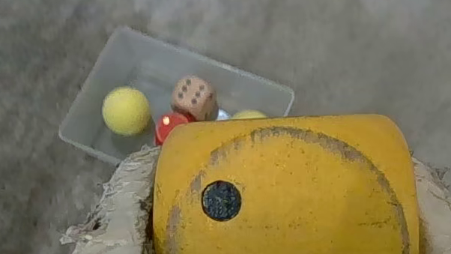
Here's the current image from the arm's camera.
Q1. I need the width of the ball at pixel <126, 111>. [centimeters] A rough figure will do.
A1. Approximately 6 cm.

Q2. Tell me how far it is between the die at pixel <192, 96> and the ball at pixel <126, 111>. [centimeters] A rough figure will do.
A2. Approximately 9 cm.

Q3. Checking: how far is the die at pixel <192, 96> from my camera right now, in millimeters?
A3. It's roughly 645 mm from the lens.

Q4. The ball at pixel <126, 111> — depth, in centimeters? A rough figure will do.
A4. 64 cm from the camera.

